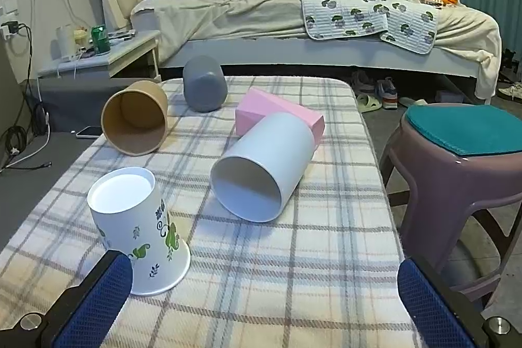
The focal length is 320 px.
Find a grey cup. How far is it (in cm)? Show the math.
Pixel: (205, 83)
Endpoints: (183, 85), (226, 82)
Apparent size = √((226 − 183)² + (85 − 82)²) = 43 px
True size ≈ 6.7 cm
Depth = focal length × true size ÷ apparent size = 320 × 6.7 ÷ 43 = 49.9 cm
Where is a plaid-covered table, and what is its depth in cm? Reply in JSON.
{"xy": [267, 312], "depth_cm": 21.2}
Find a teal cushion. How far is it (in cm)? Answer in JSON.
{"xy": [468, 145], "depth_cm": 47.0}
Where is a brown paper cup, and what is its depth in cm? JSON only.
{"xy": [135, 125], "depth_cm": 45.1}
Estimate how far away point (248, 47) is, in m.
1.458
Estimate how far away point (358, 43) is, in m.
1.396
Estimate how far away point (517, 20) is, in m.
2.365
